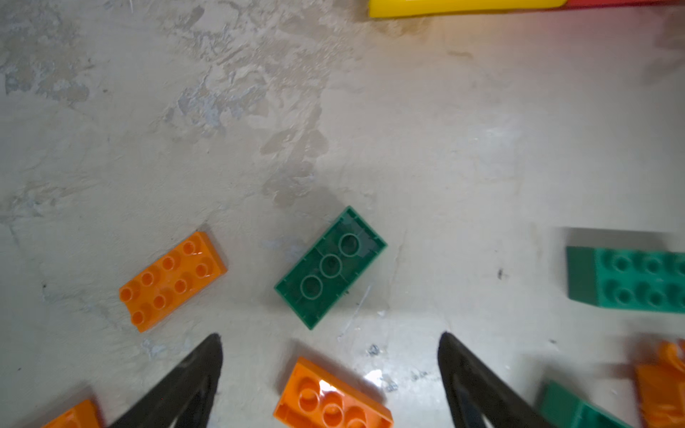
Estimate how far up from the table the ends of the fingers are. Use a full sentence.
The fingertips are 0.066 m off the table.

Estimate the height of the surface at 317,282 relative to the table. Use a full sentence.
Relative to the table, the height of the surface at 317,282 is 0.019 m.

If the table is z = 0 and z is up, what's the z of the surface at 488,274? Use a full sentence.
Measured up from the table, the surface at 488,274 is at 0.000 m.

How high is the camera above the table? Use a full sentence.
The lens's height over the table is 0.166 m.

